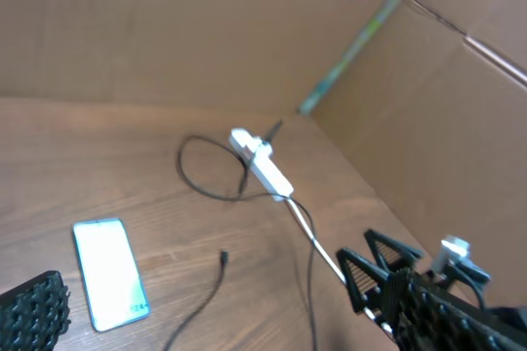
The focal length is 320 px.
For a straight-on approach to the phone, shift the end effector 14.4 cm left and 26.0 cm down.
